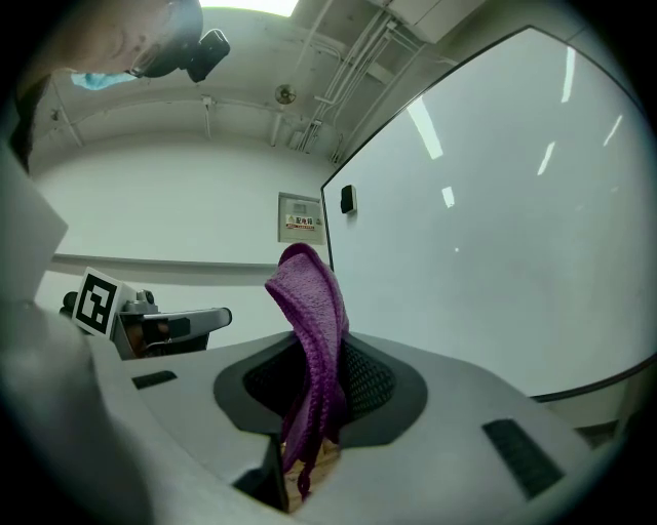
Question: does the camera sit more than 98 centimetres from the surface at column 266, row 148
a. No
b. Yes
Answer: b

